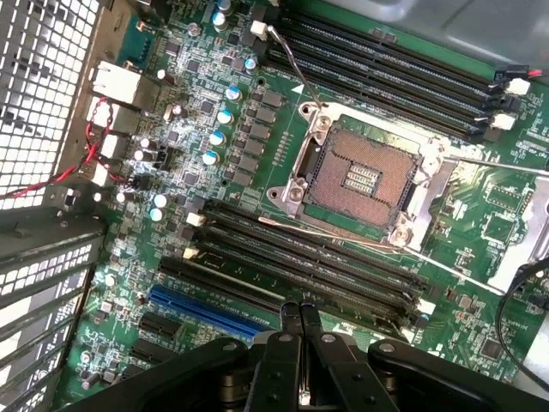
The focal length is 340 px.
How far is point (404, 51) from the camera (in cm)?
20.0
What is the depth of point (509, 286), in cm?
15.5
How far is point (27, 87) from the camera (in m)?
0.147
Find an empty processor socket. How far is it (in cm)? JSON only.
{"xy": [364, 176], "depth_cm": 21.1}
